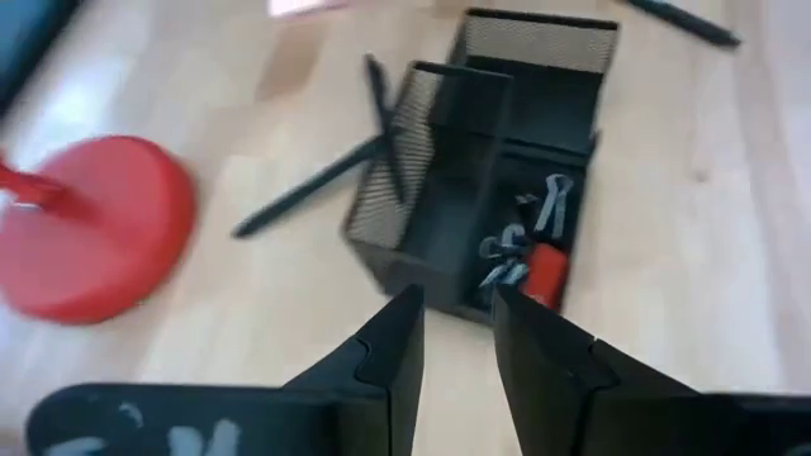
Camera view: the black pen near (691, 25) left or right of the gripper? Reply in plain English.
Right, that's it.

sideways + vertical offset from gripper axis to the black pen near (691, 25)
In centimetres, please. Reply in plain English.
Go 21.5 centimetres right and 9.9 centimetres up.

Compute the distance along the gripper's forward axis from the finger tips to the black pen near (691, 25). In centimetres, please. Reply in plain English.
Looks like 26.6 centimetres.

